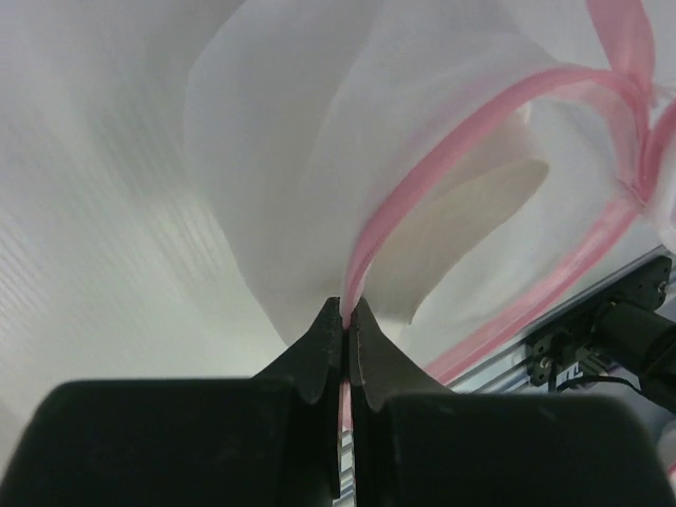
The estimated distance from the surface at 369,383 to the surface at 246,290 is 19.1 centimeters.
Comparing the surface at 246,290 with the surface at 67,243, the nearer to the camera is the surface at 67,243.
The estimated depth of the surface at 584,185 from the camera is 34.6 centimeters.
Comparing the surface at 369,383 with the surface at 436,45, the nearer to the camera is the surface at 369,383.
